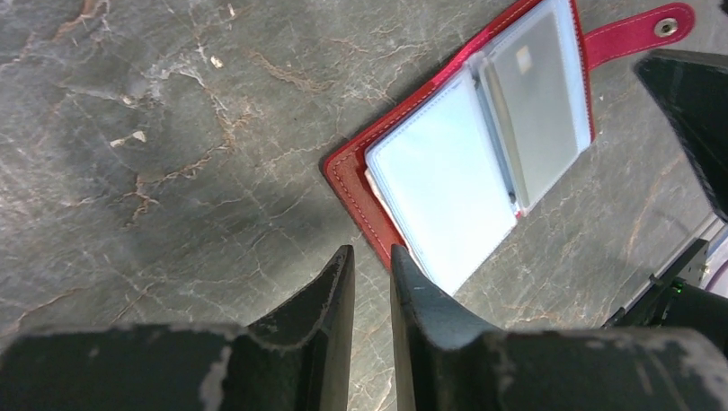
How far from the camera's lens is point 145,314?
128 mm

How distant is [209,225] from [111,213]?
28mm

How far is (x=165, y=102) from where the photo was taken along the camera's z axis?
11.5cm

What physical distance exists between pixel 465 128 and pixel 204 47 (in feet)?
0.351

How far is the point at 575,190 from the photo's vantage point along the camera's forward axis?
25.5 centimetres

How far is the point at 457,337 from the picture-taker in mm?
67

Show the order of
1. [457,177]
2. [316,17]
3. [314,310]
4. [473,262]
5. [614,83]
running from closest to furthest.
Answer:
[314,310], [316,17], [457,177], [473,262], [614,83]

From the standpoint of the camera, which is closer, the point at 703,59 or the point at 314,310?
the point at 314,310

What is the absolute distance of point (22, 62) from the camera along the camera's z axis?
96 millimetres

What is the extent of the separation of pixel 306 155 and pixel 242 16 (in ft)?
0.161

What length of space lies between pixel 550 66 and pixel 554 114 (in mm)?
25

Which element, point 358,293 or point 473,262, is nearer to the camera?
point 358,293

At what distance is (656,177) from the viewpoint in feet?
1.065

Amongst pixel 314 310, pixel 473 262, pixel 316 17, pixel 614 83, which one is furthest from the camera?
pixel 614 83

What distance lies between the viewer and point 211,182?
0.128m

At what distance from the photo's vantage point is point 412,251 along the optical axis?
0.174 meters

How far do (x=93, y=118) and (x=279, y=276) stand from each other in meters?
0.079

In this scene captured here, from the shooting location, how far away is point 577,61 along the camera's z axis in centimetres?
20.1

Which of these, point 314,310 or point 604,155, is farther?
point 604,155

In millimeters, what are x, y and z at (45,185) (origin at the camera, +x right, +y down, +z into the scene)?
(-85, -5, 105)

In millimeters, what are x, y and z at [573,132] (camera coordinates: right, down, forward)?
(120, -42, 217)

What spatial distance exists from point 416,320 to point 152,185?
0.295 feet

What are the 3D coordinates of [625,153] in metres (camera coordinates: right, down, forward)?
(0.194, -0.038, 0.281)
